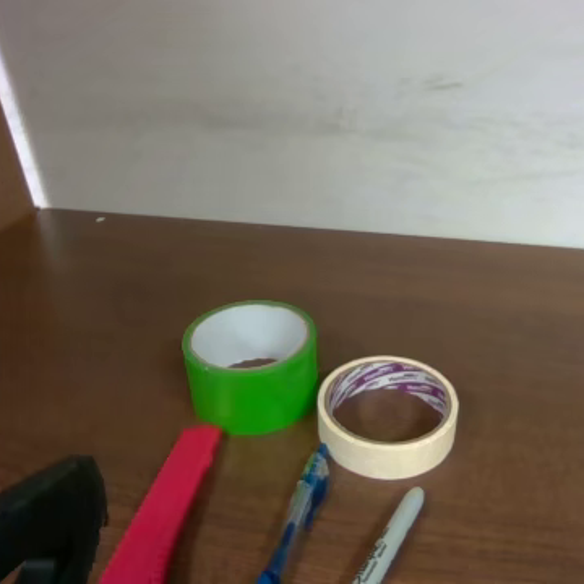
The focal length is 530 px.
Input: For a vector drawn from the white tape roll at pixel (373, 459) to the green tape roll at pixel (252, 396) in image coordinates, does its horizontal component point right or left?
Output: left
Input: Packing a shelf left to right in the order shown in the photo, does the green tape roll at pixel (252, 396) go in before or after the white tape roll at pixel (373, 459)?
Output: before
